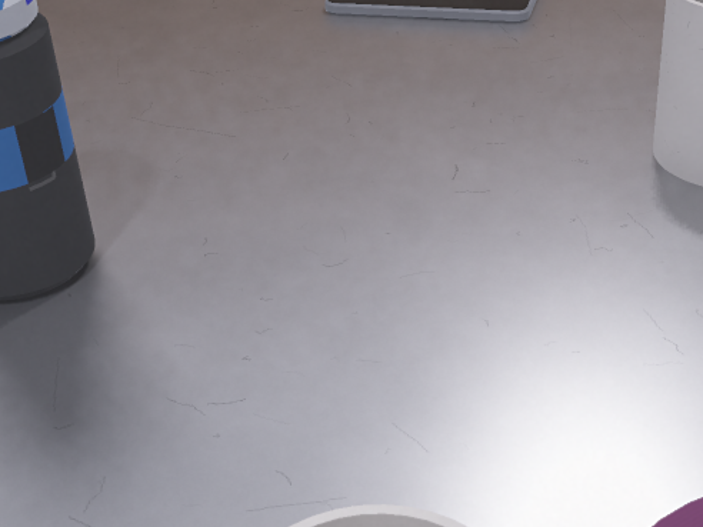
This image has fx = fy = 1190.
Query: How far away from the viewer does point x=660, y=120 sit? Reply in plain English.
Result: Point x=660, y=120 sits about 60.7 centimeters away.
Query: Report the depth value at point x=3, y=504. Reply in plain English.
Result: Its depth is about 43.3 centimeters.
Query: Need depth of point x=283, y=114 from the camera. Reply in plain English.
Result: About 69.3 centimeters from the camera.
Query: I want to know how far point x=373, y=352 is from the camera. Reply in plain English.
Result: About 49.7 centimeters.
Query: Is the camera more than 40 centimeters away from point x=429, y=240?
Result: yes
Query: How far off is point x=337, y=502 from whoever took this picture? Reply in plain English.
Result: I'd estimate 42.3 centimeters.
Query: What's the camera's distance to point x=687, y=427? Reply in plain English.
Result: 44.5 centimeters from the camera.
